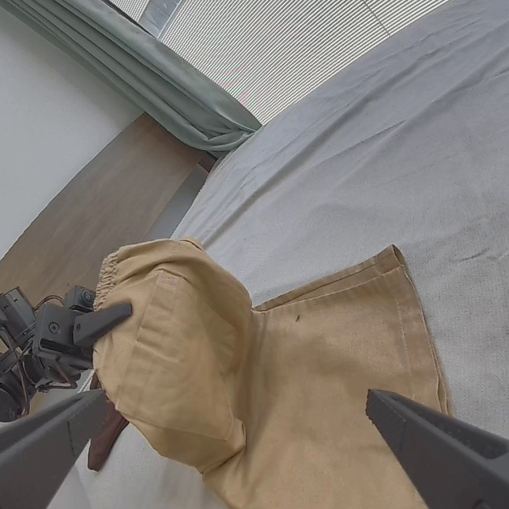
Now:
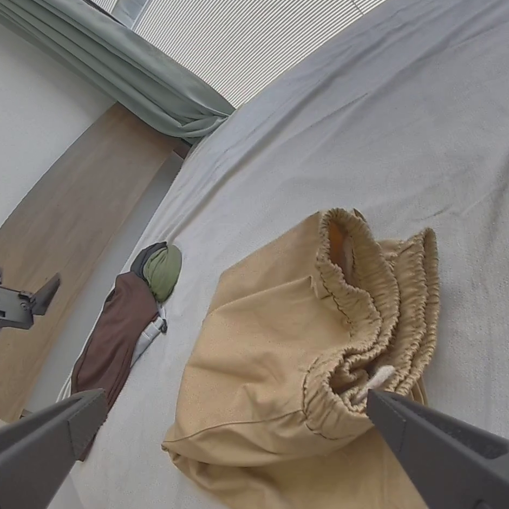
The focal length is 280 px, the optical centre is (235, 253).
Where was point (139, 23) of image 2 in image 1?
[166, 33]
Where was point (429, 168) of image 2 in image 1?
[467, 208]
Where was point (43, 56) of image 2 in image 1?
[72, 63]
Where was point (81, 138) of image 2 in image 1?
[108, 147]
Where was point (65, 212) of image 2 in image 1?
[90, 219]
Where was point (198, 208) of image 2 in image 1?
[226, 225]
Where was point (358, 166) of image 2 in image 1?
[395, 199]
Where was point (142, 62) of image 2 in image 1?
[171, 74]
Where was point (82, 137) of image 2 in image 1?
[109, 145]
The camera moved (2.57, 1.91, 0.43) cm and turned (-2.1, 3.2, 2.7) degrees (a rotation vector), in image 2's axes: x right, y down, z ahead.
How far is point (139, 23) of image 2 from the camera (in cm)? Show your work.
Same point in image 1: (166, 33)
Lens distortion: too large to triangulate
Depth ≈ 104.3 cm
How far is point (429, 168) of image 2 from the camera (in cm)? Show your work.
Same point in image 1: (467, 208)
Lens distortion: too large to triangulate
Depth ≈ 23.2 cm
